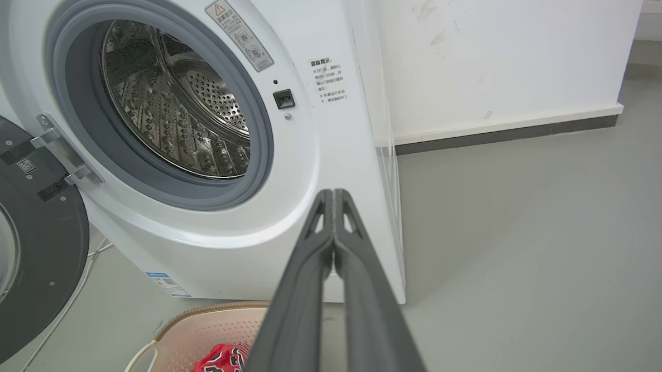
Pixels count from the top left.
(1) Say the depth of the point at [495, 238]. Round it. Don't use digits.
Solution: Sixty-five centimetres.
(2) How far is the point at [613, 68] from where the picture was taken? Round it. Don't use digits.
Solution: Seventy-two centimetres.
(3) The point at [41, 15] or the point at [61, 215], farther from camera?
Solution: The point at [61, 215].
(4) From this vantage point, how far off is the point at [262, 273]? Round it. Don't use digits.
Solution: Fifty-six centimetres.
(5) Give the depth of the point at [213, 338] relative to the camera. Round it. Don't use digits.
Solution: Fifty-six centimetres.
(6) Give the 3D distance separating the point at [262, 273] and the point at [187, 305]. Round it. Don't use digits.
Solution: Thirty-three centimetres.
